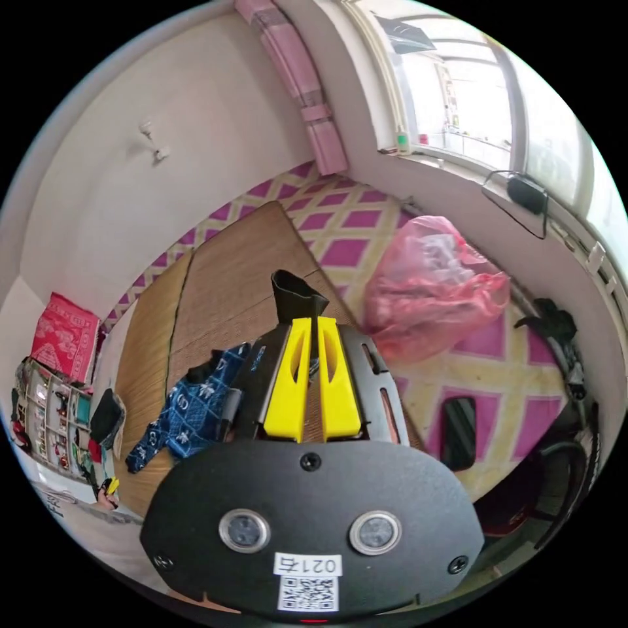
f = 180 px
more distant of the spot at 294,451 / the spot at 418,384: The spot at 418,384
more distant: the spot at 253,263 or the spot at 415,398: The spot at 253,263
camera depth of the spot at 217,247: 40.8 in
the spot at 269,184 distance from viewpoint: 42.8 in
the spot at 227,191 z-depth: 40.8 in
